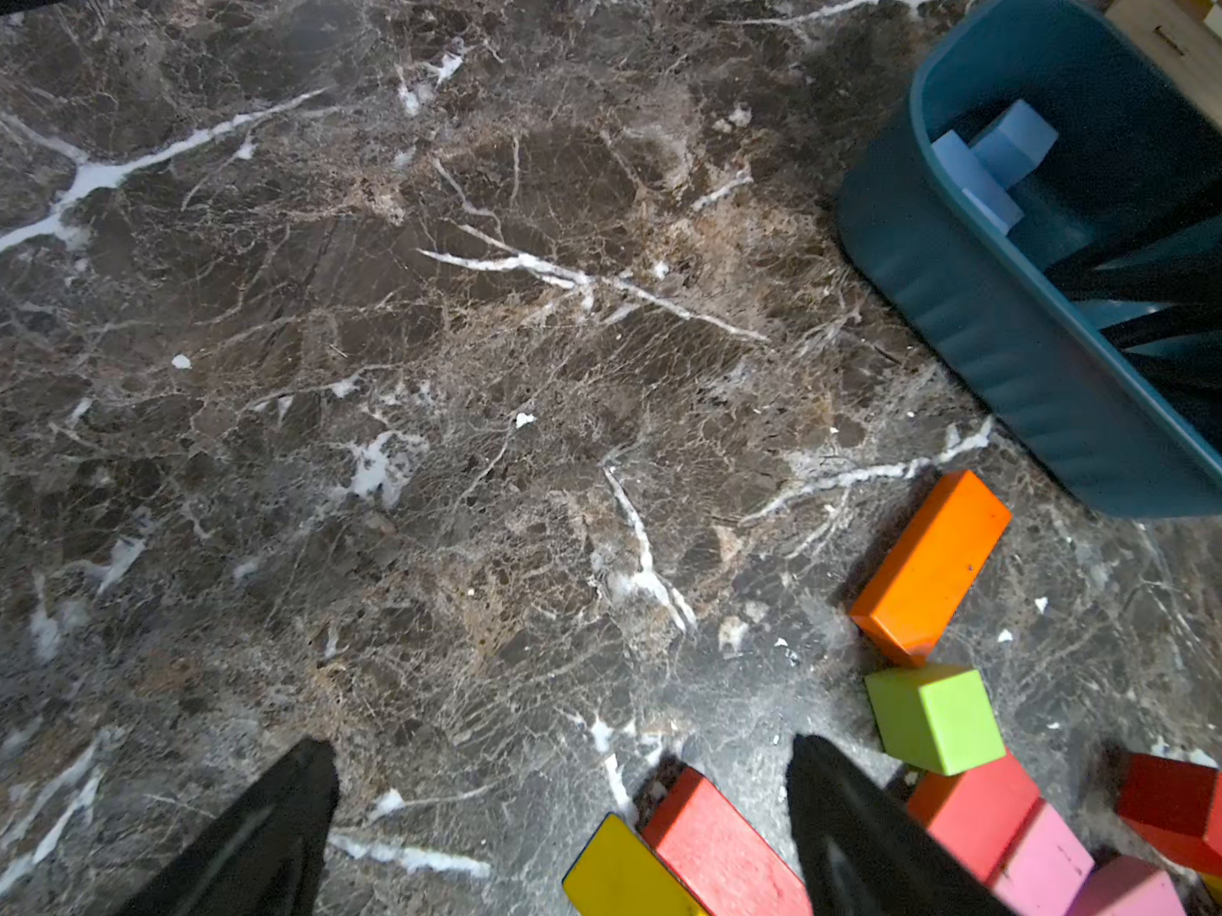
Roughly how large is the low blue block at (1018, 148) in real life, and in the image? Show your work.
True size ≈ 3.2 cm
Opposite edges: (993, 120), (1036, 167)
Size in pixels = √((1036 − 993)² + (167 − 120)²) = 64 px
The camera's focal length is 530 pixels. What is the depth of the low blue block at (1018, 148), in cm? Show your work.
Distance from the camera = focal length × true size / size in pixels = 530 × 3.2 / 64 = 26.5 cm
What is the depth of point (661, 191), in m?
0.270
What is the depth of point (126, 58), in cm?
23.2
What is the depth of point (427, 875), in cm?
18.2
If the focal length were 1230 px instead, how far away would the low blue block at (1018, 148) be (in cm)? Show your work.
Distance from the camera = focal length × true size / size in pixels = 1230 × 3.2 / 64 = 61.5 cm
